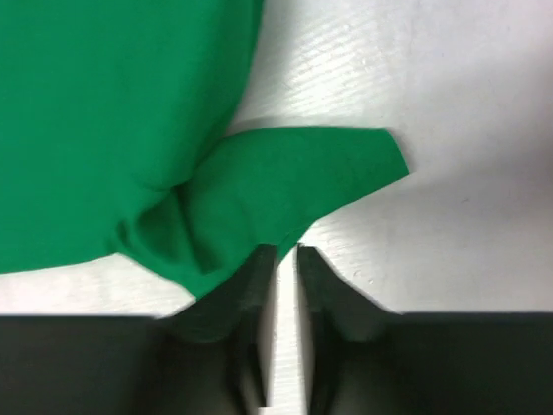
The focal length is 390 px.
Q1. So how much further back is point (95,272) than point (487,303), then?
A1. 64 millimeters

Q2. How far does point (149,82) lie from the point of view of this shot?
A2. 207 millimeters

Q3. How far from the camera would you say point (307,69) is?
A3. 184 millimeters

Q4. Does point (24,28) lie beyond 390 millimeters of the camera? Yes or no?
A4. No

